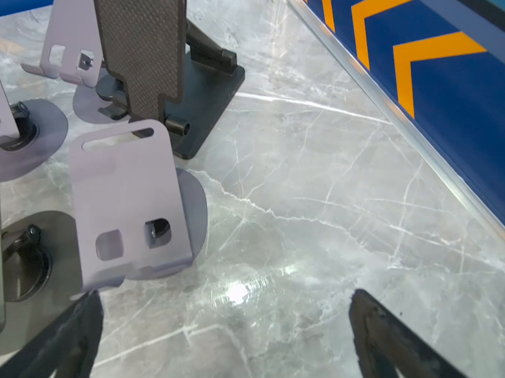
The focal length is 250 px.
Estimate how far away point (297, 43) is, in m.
0.296
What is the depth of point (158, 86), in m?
0.176
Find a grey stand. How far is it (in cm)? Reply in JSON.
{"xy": [130, 192], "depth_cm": 14.4}
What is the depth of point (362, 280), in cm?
17.2
